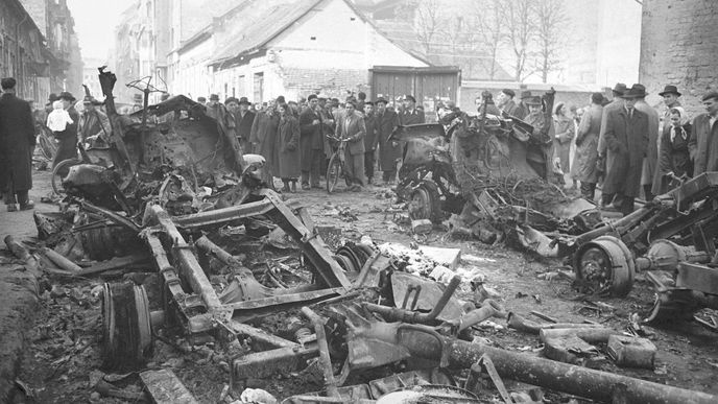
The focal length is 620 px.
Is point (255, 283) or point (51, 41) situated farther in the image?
point (51, 41)

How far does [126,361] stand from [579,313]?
167 inches

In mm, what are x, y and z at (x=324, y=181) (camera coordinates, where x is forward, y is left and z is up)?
(16797, 954, 570)

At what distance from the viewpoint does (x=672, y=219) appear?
6.75 metres

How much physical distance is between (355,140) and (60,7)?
5691 centimetres

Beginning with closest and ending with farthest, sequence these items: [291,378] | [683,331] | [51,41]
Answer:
[291,378]
[683,331]
[51,41]

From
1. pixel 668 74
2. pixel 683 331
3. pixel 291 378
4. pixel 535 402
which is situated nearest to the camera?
pixel 535 402

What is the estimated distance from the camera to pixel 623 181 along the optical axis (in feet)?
33.6

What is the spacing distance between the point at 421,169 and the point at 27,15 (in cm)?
2499

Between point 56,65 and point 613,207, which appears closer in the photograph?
point 613,207

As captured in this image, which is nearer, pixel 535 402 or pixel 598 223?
pixel 535 402

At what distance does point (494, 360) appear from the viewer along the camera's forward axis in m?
3.81

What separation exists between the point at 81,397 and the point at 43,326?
1.55m

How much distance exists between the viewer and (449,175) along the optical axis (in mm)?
9875

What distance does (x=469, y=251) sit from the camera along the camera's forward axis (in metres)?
8.77

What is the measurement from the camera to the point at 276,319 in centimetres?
566

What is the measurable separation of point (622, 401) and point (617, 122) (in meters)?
7.63

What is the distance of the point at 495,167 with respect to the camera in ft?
31.9

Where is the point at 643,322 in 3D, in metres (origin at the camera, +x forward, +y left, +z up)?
(5.84, -2.70, -1.14)

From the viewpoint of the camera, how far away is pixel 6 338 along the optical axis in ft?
16.2

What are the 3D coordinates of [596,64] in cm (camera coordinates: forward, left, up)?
(4219, -1628, 945)

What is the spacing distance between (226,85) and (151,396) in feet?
104

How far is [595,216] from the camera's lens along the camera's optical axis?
8.11 m
